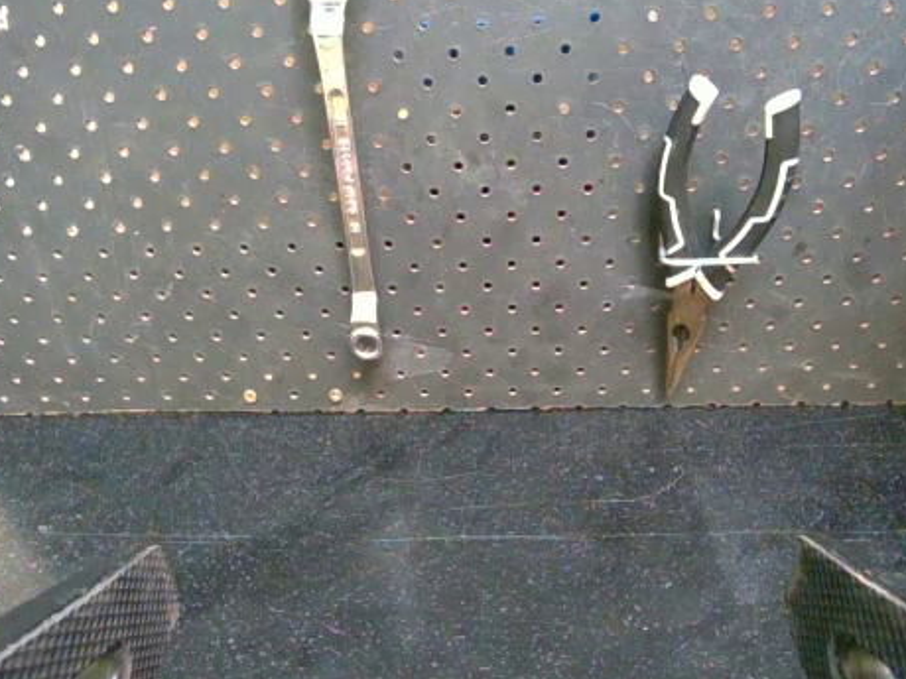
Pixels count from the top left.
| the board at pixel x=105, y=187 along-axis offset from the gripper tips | 9.7 inches |
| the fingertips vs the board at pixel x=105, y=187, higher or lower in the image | Lower |
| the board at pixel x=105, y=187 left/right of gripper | Left |
